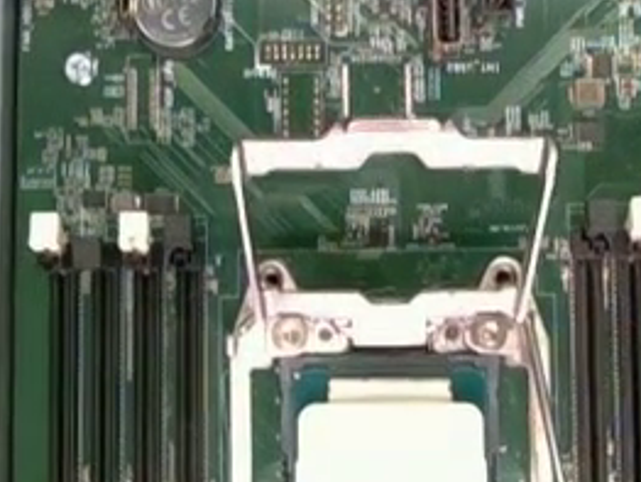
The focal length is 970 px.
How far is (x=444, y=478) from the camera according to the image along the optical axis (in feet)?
0.743

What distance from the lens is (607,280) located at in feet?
0.749

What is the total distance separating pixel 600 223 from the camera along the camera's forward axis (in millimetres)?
214

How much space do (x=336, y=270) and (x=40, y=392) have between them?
0.253 ft

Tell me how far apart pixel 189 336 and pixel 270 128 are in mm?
53

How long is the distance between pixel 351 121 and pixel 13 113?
8.4 cm

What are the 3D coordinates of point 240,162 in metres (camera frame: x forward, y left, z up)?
(0.232, 0.019, 0.019)

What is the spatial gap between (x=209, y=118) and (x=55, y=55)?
42mm

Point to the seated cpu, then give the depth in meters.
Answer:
(392, 456), 0.226 meters

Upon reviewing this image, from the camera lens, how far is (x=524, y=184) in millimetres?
232

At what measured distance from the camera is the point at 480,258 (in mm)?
233

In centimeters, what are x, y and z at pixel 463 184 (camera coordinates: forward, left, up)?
(23.2, -3.4, 1.4)

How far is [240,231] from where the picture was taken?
0.768 feet

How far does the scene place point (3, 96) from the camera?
0.761 feet

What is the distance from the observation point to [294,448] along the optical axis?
0.231 meters
